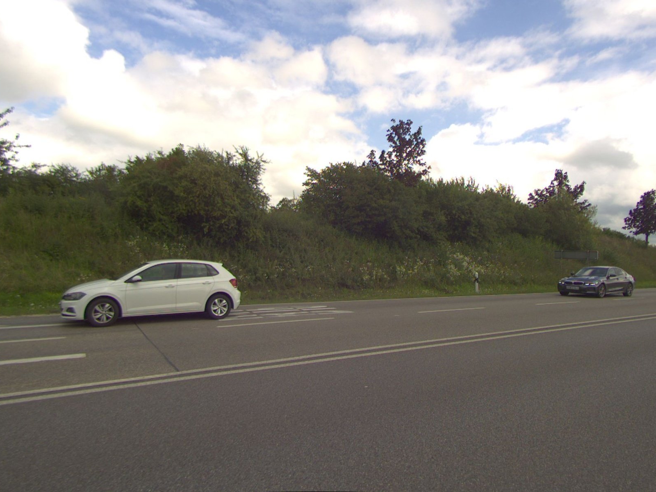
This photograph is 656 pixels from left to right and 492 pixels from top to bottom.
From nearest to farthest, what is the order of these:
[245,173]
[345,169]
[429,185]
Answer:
1. [245,173]
2. [345,169]
3. [429,185]

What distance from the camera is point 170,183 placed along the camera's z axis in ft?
57.9

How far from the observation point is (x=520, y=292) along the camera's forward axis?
62.5 ft

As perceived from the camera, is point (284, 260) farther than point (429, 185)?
No

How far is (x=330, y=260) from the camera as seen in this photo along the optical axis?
66.9 feet

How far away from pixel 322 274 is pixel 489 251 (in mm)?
14350

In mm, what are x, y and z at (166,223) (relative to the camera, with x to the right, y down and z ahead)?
(-7061, -933, 17489)

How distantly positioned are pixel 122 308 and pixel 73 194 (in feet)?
49.8

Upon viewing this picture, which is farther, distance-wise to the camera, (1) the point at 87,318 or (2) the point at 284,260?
(2) the point at 284,260

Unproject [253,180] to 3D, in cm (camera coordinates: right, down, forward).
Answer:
(-370, -312, 2004)

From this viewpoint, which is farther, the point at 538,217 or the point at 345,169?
the point at 538,217

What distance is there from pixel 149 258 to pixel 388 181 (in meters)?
14.5

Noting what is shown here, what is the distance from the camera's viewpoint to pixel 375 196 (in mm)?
23257

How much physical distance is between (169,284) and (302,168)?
17177 millimetres

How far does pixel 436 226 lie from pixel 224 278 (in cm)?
2059

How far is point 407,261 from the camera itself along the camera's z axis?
2270cm

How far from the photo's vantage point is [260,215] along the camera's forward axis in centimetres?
2184

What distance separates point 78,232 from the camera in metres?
16.2

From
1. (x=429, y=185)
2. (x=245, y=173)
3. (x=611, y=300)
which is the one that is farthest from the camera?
(x=429, y=185)

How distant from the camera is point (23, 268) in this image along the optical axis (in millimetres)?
13477

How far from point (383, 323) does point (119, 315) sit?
587 centimetres

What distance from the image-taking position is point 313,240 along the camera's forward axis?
21217mm

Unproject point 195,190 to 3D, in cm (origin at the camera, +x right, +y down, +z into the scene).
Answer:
(-577, -230, 1745)
